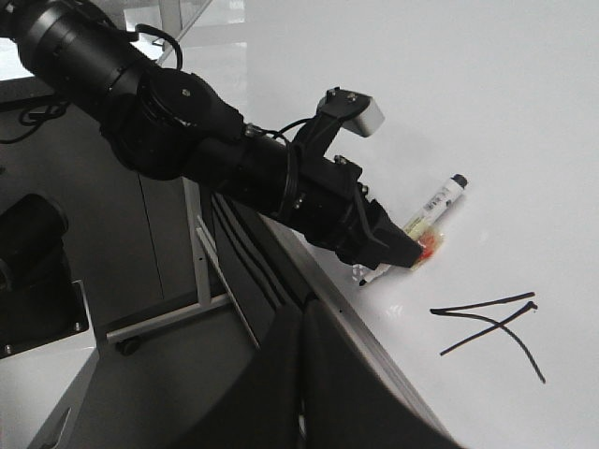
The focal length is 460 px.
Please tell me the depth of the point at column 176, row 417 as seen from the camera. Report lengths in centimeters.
118 centimeters
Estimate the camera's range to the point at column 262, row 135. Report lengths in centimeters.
32 centimeters
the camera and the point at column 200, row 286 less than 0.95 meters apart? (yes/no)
no
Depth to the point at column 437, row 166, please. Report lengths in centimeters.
43 centimeters
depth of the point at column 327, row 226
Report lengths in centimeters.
34 centimeters
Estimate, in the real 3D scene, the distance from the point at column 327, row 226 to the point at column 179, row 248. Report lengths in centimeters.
95 centimeters
